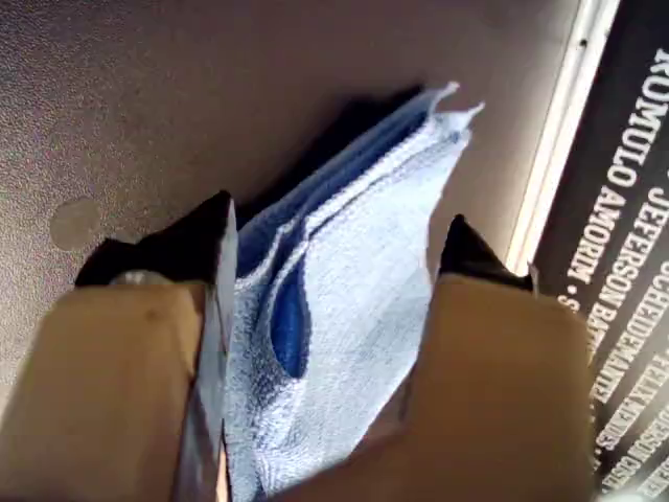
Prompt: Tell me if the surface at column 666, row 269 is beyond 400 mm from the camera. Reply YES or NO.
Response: YES.

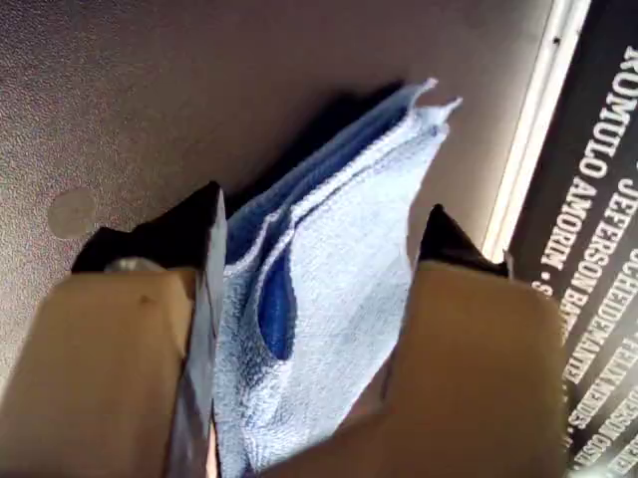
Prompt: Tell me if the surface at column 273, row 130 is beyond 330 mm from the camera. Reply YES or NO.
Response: NO.

